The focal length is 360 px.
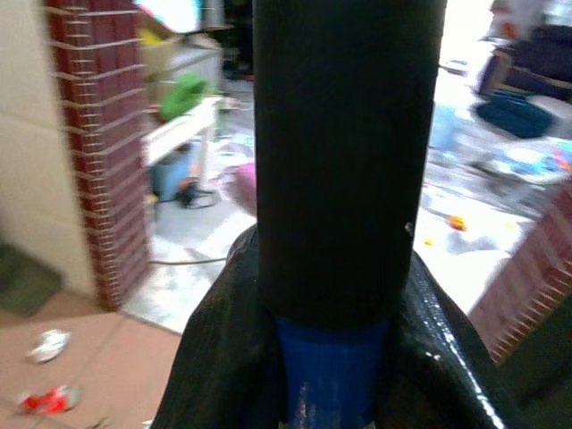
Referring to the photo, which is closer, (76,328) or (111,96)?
(111,96)

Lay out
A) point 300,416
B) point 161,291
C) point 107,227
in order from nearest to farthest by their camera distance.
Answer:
point 300,416 < point 107,227 < point 161,291

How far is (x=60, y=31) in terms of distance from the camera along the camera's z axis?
59.0 cm

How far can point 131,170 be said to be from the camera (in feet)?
2.744

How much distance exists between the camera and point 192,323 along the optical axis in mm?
62

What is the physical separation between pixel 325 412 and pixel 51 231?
1022mm

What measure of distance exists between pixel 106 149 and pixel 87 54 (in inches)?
7.37

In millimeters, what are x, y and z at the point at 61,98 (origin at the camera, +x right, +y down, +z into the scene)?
(-419, -208, 667)

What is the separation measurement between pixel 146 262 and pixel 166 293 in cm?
10.7

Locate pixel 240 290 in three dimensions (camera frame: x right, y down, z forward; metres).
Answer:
(-0.008, 0.014, 0.063)

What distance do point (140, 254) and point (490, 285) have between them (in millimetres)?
873

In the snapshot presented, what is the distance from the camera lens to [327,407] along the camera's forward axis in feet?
0.203

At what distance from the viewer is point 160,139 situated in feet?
3.221

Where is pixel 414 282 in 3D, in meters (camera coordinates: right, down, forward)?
(0.023, 0.013, 0.065)

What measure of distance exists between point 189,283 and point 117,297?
0.675ft

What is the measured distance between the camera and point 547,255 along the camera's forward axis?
63.1cm

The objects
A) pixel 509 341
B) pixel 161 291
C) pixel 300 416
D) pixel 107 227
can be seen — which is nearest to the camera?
pixel 300 416

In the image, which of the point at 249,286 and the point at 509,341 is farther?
the point at 509,341

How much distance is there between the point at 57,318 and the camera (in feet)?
3.004

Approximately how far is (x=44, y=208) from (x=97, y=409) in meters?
0.476

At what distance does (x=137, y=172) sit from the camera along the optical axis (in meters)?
0.861

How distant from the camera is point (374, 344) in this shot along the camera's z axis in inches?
2.33
